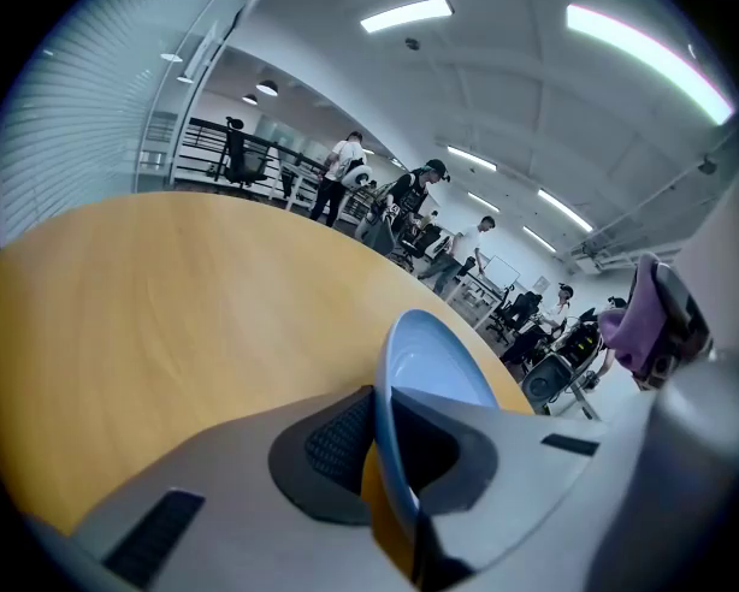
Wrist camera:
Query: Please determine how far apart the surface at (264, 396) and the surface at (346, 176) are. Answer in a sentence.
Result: In the real scene, the surface at (264, 396) and the surface at (346, 176) are separated by 2.626 metres, point to point.
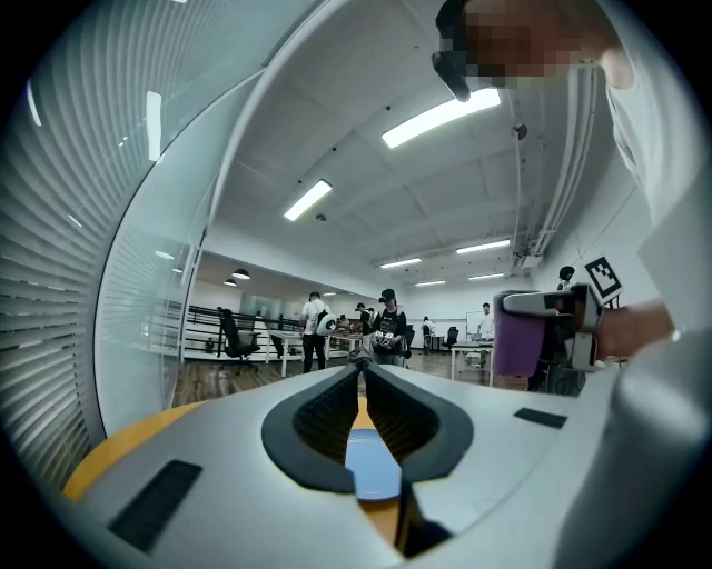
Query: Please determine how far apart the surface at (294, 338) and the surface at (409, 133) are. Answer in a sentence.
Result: In the real scene, the surface at (294, 338) and the surface at (409, 133) are separated by 3.370 metres, point to point.
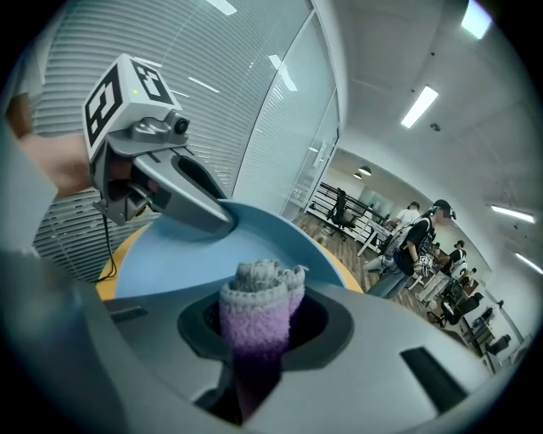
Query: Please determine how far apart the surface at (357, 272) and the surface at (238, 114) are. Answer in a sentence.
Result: In the real scene, the surface at (357, 272) and the surface at (238, 114) are separated by 2.683 metres, point to point.
